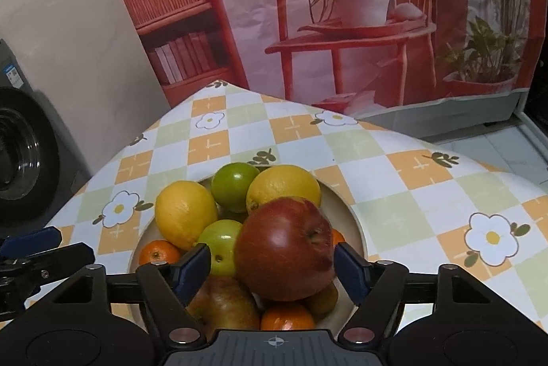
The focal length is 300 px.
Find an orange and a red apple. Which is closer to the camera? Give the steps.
Orange: at (280, 316), depth ≈ 16.8 cm
Red apple: at (284, 249), depth ≈ 12.9 cm
Comparison: 12.9 < 16.8
Closer: red apple
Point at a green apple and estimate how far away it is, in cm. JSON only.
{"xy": [218, 235], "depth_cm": 20.6}
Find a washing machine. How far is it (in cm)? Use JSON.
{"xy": [24, 172], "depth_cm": 82.7}
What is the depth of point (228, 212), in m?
0.27
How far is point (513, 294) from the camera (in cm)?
16.5
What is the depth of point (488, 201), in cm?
23.2
